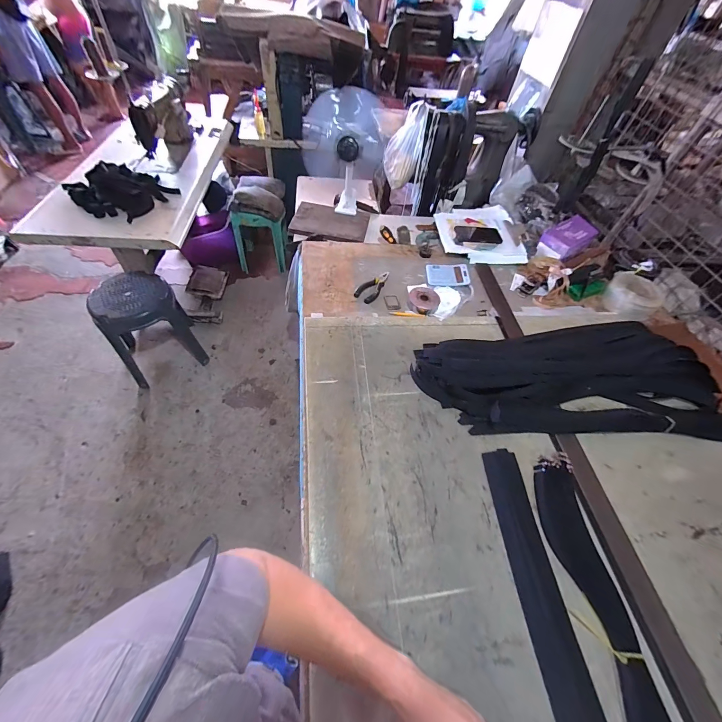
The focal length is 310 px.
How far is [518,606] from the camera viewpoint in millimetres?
535

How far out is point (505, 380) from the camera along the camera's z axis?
75.2 cm

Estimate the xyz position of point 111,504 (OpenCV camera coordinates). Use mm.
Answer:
(-1026, 589, 1289)

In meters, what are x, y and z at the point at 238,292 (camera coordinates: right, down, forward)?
(-0.766, -0.429, 1.953)

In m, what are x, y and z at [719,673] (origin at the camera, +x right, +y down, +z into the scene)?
(0.579, 0.504, 0.506)

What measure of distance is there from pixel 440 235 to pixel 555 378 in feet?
2.09

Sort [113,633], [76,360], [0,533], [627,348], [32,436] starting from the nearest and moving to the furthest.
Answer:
[113,633] < [627,348] < [0,533] < [32,436] < [76,360]

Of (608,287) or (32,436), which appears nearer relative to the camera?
(608,287)

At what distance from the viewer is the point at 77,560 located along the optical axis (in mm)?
1179

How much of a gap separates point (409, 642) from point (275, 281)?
6.369 ft

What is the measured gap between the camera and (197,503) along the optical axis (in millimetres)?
1311

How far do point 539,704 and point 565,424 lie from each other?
0.51 meters

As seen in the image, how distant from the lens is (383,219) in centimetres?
131.0

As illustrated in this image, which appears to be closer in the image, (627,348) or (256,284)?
(627,348)

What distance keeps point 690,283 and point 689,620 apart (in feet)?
3.51

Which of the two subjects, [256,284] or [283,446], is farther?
[256,284]

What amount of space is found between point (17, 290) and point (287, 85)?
6.571ft

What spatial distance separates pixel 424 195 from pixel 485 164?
267mm

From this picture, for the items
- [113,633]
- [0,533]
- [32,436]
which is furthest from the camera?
[32,436]

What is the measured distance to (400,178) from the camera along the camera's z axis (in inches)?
50.05

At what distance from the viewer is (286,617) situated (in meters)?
0.35

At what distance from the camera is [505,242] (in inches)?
44.21

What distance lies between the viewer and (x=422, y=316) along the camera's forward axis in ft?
3.03
